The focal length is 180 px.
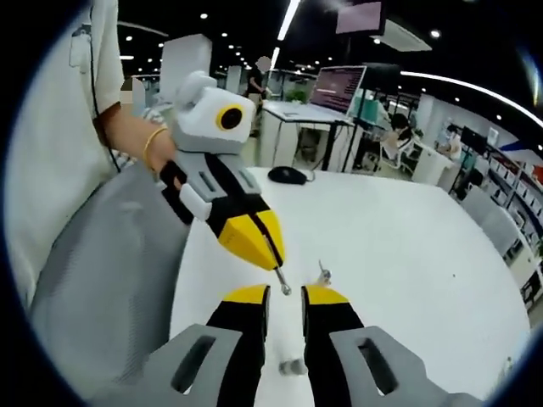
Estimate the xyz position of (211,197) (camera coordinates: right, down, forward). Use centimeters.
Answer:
(-5.2, -0.7, 13.0)

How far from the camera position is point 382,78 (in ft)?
4.12

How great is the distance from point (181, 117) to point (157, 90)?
161.15 inches

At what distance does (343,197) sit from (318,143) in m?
2.14

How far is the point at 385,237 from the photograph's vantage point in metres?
0.36

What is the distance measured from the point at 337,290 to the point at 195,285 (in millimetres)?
216

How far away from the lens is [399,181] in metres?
0.67

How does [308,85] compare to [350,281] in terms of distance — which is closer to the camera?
[350,281]

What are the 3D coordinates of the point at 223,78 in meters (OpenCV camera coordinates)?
(-1.646, -3.737, 4.048)

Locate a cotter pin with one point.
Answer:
(282,281)

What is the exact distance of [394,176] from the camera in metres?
2.81

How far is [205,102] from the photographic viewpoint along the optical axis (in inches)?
4.90

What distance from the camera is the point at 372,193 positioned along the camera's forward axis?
0.52 meters

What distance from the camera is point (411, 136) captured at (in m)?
1.63

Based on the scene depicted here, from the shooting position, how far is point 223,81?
4091 millimetres

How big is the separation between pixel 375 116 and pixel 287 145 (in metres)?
1.05

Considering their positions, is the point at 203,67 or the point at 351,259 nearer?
the point at 351,259

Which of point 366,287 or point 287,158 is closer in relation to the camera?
point 366,287
